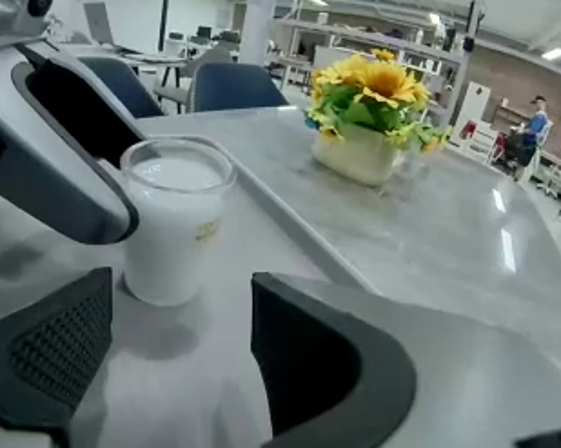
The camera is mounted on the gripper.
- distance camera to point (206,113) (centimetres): 49.5
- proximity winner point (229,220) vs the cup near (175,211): cup near (175,211)
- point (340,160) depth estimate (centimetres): 38.1
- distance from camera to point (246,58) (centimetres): 247.8
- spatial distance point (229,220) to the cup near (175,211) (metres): 0.105
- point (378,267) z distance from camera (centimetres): 25.6
